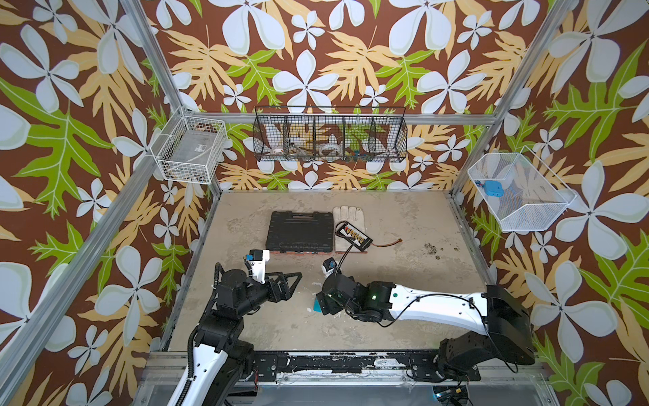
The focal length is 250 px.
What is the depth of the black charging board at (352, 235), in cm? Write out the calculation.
Edges: (336, 224), (369, 246)
Actual span ≈ 16.7 cm
Span in pixels = √((369 - 336)² + (246 - 224)²) = 40 px
Distance from the camera = focal length × actual span / span in pixels = 250 × 16.7 / 40 = 104.4 cm
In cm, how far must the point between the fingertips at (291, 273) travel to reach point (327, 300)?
13.6
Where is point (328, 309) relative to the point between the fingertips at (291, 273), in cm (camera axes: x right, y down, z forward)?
11.0, 8.7, -5.5
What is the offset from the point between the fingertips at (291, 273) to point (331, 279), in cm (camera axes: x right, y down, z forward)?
11.4, -1.6, -13.1
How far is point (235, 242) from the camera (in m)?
1.044
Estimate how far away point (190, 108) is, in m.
0.935
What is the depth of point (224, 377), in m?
0.600
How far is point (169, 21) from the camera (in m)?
0.730
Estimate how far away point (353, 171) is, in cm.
117.6
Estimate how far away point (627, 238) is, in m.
0.537
